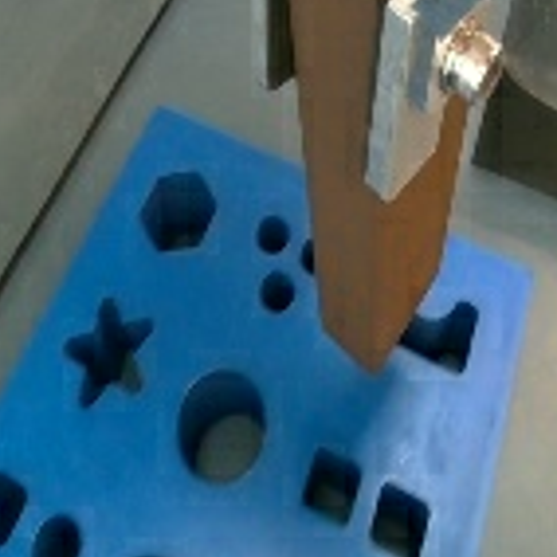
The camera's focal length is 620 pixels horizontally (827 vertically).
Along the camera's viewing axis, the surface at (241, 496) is 285 millimeters out.
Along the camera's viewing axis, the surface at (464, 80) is 114 millimeters out.
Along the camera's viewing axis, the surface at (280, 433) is 294 millimeters out.
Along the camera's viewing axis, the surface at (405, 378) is 300 millimeters out.
